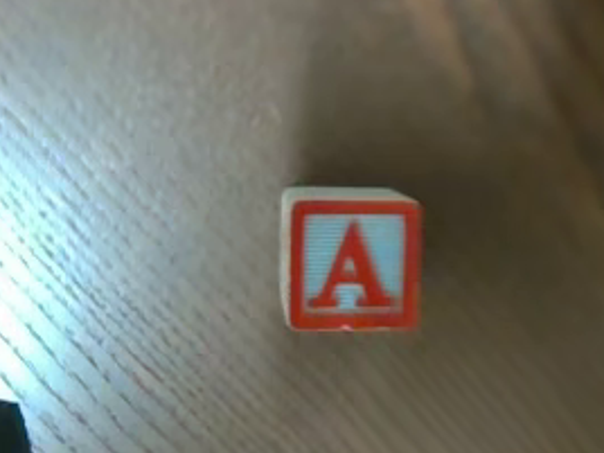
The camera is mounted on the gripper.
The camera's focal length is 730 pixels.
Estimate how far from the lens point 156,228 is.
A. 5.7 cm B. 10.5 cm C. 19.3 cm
C. 19.3 cm
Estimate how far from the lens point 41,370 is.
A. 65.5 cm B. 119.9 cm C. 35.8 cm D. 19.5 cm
D. 19.5 cm
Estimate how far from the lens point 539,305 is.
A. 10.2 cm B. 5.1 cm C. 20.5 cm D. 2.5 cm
C. 20.5 cm
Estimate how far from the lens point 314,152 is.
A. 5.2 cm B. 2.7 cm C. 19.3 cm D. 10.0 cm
C. 19.3 cm
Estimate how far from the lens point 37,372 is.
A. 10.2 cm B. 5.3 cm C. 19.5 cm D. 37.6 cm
C. 19.5 cm
